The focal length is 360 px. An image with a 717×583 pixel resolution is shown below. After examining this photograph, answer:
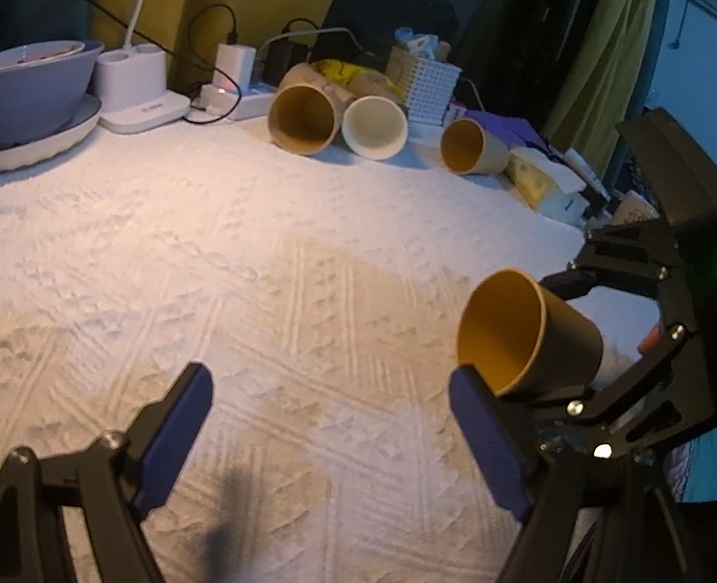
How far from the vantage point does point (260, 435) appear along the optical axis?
0.454ft

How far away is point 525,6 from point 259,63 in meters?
1.047

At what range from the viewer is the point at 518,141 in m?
0.586

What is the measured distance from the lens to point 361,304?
0.216 meters

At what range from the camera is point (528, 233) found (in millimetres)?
377

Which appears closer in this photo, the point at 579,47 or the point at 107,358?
the point at 107,358

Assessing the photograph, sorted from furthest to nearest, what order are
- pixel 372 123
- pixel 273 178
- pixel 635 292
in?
pixel 372 123
pixel 273 178
pixel 635 292

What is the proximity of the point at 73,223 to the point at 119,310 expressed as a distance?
0.289 ft

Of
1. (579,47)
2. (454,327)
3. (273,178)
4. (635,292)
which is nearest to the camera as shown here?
(635,292)

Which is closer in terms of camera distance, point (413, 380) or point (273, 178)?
point (413, 380)

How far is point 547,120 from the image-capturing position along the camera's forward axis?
0.990 meters

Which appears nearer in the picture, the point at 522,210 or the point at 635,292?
the point at 635,292

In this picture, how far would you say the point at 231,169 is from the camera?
11.08 inches

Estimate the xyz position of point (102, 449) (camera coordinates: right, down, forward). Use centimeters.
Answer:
(-5.9, 3.9, 6.3)

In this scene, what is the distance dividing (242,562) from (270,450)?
0.051m

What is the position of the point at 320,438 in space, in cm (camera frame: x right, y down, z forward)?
(-1.6, 6.5, 14.8)

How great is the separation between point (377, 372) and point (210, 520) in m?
0.111

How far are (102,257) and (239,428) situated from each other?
0.129 m

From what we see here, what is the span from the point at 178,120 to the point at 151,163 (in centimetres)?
11.5

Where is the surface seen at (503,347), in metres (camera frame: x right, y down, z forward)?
(0.089, 0.035, 0.205)

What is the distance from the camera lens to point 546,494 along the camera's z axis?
6.0 centimetres

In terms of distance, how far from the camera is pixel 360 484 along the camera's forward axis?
138 mm

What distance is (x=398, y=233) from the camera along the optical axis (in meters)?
0.288
